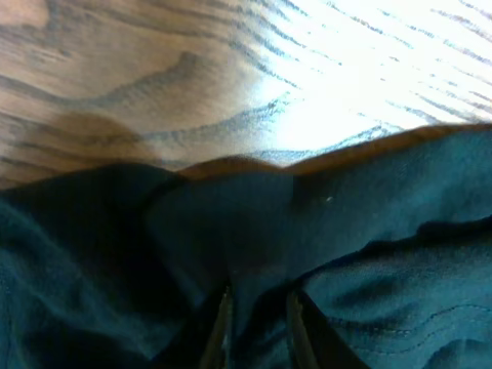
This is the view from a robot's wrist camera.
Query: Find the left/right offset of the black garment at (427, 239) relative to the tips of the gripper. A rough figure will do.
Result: My estimate is 6 cm to the right.
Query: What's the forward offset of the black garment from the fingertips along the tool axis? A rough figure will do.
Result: 2 cm in the pointing direction.
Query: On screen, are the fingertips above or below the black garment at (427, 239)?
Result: The fingertips appear below the black garment at (427, 239) in the picture.
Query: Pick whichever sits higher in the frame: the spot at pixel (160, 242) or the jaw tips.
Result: In the frame, the spot at pixel (160, 242) appears higher than the jaw tips.
